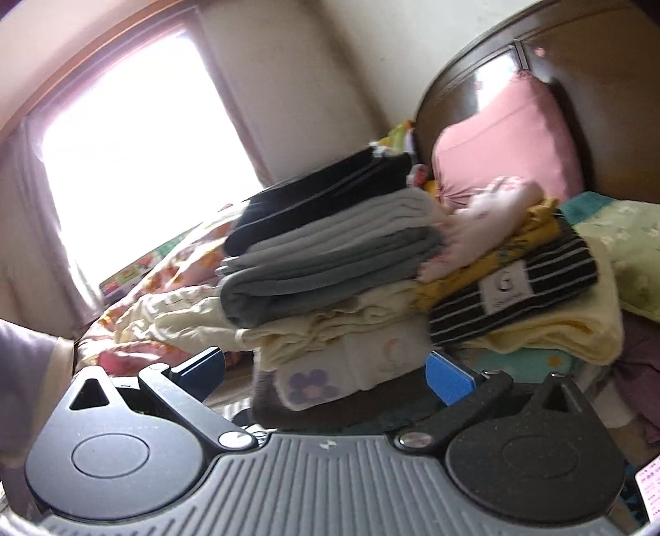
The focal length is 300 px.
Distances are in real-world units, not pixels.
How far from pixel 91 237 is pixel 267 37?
1.63 metres

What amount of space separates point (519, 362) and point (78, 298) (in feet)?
6.52

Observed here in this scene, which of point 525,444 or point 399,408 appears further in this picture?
point 399,408

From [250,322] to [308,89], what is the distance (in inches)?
63.99

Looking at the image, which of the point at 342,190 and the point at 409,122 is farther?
the point at 409,122

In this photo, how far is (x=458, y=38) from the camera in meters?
0.70

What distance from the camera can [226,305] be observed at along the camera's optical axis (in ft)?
0.94

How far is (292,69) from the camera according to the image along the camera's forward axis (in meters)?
1.45

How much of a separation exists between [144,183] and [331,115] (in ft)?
3.80

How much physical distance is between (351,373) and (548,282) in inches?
7.89

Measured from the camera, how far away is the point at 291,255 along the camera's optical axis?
273 millimetres

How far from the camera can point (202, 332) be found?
26.56 inches

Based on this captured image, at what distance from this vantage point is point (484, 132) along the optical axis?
0.67m

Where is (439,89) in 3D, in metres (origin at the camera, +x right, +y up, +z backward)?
(0.424, 0.695, -0.918)

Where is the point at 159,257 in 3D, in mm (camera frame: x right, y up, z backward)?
(-929, 113, -1539)

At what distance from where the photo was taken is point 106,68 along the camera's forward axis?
1303 mm

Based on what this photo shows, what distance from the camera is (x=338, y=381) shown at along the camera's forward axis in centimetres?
29.7

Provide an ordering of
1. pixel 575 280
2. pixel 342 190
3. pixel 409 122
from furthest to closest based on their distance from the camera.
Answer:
pixel 409 122, pixel 342 190, pixel 575 280

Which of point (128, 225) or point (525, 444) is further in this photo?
point (128, 225)

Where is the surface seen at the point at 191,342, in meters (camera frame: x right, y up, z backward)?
(-0.319, -0.154, -0.675)

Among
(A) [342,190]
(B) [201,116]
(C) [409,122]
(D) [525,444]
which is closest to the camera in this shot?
(D) [525,444]

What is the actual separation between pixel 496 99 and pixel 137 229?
1.84 metres

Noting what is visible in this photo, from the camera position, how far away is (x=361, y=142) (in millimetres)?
1599
